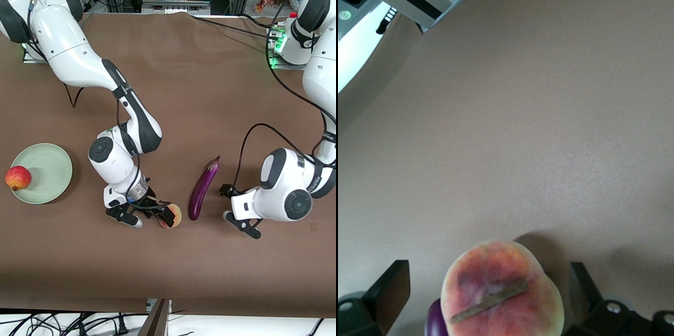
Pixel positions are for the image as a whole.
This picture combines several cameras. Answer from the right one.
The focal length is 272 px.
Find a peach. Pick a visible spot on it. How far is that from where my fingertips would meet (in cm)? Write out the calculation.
Where the fingertips would meet: at (491, 267), depth ≈ 16.4 cm
Peach: at (502, 292), depth ≈ 14.9 cm
Ahead = object depth - fingertip depth = 14.9 - 16.4 = -1.5 cm
Right of the fingertips ≈ 0.7 cm
Down from the fingertips ≈ 0.8 cm
Straight-line distance = √(ahead² + right² + down²) = √((-1.5)² + 0.7² + 0.8²) = 1.8 cm
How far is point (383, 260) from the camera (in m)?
0.292
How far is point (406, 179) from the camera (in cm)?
28.3
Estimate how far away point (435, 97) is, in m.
0.271
